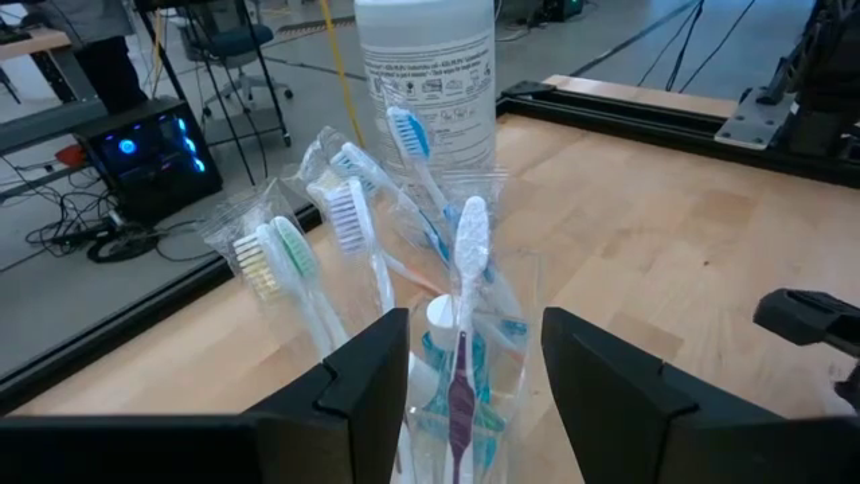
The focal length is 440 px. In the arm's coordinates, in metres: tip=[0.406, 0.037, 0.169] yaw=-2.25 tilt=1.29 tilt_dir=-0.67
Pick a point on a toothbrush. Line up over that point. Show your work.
Toothbrush: pixel (473, 230)
Where the gripper would land: below the picture
Gap right in the picture ≈ 0.005 m
Gap up in the picture ≈ 0.061 m
Picture right, in the arm's axes = (cos(yaw), sin(yaw)) = (cos(-2.25), sin(-2.25)) = (-0.628, -0.778)
Picture up, in the arm's axes = (-sin(yaw), cos(yaw)) = (0.778, -0.628)
Move = gap right × picture right + gap up × picture up = 0.005 × (-0.628, -0.778) + 0.061 × (0.778, -0.628) = (0.044, -0.042) m
Goal = tip + move = (0.406, 0.037) + (0.044, -0.042) = (0.450, -0.005) m
Length of the move = √(0.044² + (-0.042)²) = 0.061 m
Lined up to begin with (within 0.02 m)? 0.061 ≥ 0.02, so no
